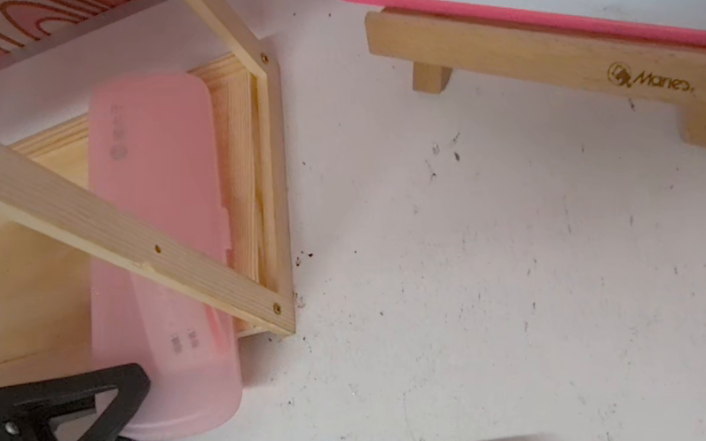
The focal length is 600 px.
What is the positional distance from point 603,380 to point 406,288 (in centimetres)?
11.9

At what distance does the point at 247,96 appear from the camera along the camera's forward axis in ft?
1.360

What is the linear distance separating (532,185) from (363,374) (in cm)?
13.8

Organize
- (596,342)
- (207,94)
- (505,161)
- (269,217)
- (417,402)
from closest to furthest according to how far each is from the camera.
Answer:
(596,342), (417,402), (505,161), (269,217), (207,94)

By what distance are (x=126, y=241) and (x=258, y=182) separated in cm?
13.8

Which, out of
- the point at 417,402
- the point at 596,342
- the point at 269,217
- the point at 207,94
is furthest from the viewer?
the point at 207,94

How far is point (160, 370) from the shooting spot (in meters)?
0.338

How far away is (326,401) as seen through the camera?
338 millimetres

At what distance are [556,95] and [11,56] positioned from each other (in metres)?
0.505

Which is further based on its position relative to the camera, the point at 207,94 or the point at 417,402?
the point at 207,94

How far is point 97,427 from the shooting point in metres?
0.306

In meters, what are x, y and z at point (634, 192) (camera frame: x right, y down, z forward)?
(0.148, -0.013, 0.307)

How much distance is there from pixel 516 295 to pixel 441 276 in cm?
4.5

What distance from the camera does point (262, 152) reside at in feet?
1.313

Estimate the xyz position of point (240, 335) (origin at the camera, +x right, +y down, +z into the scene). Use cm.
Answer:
(-6.6, 6.6, 35.8)

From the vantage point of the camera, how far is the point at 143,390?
32.2cm

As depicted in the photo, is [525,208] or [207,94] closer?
[525,208]

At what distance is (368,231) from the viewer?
14.45 inches

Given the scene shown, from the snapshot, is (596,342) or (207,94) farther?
(207,94)

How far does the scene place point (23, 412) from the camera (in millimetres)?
305

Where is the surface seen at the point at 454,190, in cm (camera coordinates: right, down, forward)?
(6.0, -1.4, 35.2)

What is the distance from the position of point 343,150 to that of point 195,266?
13.8 cm

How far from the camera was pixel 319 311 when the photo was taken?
0.361 meters
